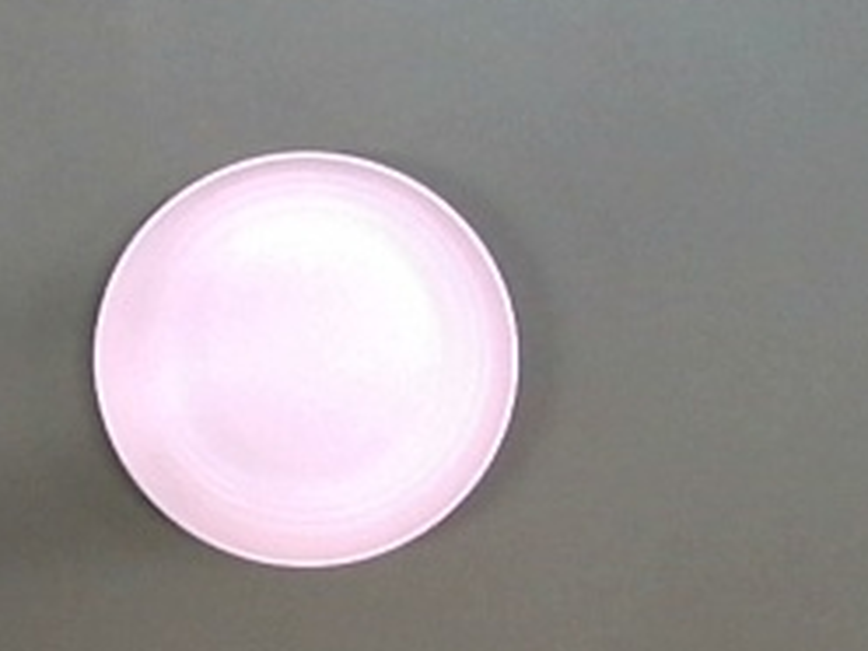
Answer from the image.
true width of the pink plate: 196 mm
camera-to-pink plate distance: 646 mm
